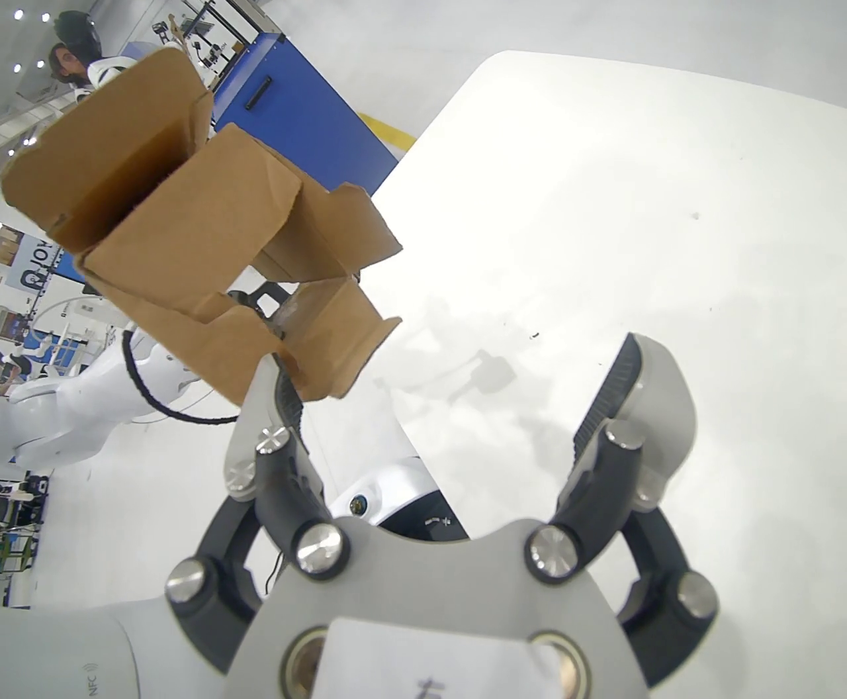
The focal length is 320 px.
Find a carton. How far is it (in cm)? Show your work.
Position in the image: (198, 251)
Opposite edges: (138, 325), (280, 155)
Size in pixels = √((280 − 138)² + (325 − 155)²) = 222 px
Actual size ≈ 8.6 cm
Depth = focal length × actual size / size in pixels = 320 × 8.6 / 222 = 12.4 cm
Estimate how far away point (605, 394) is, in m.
0.09
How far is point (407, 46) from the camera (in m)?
2.31
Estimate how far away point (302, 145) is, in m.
1.26
